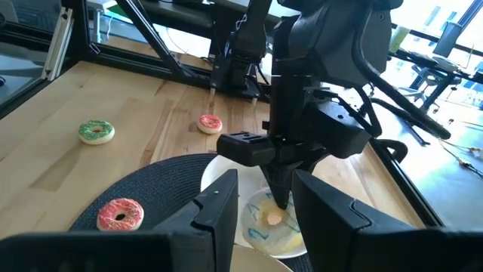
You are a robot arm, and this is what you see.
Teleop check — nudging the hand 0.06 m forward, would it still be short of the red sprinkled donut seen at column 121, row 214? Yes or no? yes
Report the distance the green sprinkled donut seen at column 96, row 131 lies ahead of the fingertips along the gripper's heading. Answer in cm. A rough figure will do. About 27 cm along the axis.
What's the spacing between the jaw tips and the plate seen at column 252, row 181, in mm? About 304 mm from the plate seen at column 252, row 181.
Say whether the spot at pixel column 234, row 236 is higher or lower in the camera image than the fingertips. The spot at pixel column 234, row 236 is lower in the camera image.
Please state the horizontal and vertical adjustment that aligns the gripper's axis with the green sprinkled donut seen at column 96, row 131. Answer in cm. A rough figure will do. You'd move 25 cm left and 7 cm down.
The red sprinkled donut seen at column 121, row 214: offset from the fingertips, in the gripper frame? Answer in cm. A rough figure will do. The gripper should go 16 cm left, 14 cm down and 15 cm forward.
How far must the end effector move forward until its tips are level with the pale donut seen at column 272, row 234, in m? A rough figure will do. The pale donut seen at column 272, row 234: 0.15 m.
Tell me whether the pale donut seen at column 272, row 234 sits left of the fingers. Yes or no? no
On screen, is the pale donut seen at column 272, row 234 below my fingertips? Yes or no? Yes.
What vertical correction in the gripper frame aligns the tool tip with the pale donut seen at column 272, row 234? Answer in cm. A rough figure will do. In the end effector's frame, the vertical correction needed to align with the pale donut seen at column 272, row 234 is 17 cm down.
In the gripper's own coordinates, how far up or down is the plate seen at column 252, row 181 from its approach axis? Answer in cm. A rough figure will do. The up/down move of the end effector in its own frame that lines it up with the plate seen at column 252, row 181 is 16 cm down.
